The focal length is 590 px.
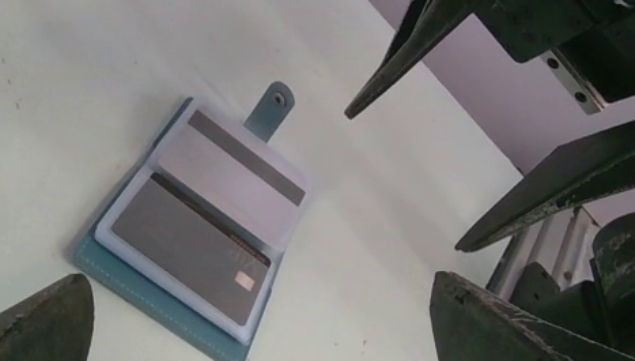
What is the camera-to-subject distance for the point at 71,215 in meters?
0.285

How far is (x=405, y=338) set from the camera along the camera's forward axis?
0.393m

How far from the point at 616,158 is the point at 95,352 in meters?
0.229

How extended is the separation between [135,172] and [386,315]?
7.49 inches

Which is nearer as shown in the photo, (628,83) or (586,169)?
(586,169)

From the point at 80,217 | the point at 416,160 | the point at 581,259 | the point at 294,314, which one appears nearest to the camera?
the point at 80,217

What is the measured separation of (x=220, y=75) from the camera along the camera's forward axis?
43.4 cm

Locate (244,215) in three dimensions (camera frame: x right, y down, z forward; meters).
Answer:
(-0.044, 0.021, 0.340)

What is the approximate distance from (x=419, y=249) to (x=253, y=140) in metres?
0.172

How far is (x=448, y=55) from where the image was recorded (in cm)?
73.6

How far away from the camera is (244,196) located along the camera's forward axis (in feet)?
1.133

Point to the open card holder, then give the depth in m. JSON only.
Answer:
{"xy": [162, 304], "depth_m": 0.283}

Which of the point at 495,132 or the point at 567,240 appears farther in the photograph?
the point at 495,132

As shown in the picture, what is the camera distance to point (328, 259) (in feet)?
1.279

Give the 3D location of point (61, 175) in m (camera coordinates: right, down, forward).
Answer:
(-0.134, -0.003, 0.295)

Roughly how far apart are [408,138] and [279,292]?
0.264 meters

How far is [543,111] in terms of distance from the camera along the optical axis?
28.28 inches

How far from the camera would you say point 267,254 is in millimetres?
342
